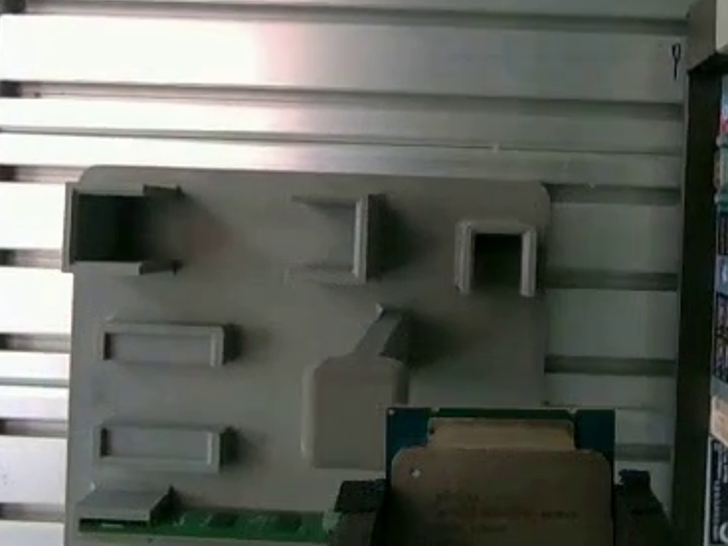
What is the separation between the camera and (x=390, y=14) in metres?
0.361

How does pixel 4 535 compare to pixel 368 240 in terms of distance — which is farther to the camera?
pixel 4 535

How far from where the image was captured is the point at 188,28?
1.223 ft

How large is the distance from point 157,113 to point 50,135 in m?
0.052

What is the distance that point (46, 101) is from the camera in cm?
38.4

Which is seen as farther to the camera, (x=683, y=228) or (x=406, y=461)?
(x=683, y=228)

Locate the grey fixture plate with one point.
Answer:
(297,374)

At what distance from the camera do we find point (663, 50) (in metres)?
0.347

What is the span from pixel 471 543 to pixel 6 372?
30.7cm

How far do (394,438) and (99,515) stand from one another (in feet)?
0.790

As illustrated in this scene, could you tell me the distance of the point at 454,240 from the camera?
1.176ft

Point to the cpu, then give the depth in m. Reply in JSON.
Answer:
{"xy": [497, 527], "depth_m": 0.153}

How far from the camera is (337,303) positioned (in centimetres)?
36.7

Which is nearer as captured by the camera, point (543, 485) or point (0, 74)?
point (543, 485)

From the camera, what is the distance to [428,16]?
0.360 meters

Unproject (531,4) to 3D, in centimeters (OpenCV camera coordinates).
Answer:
(7.8, -12.5, 35.2)

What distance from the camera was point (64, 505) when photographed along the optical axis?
1.298 ft

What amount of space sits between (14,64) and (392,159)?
0.186 meters

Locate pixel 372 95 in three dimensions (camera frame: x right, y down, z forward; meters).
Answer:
(0.005, -0.083, 0.365)
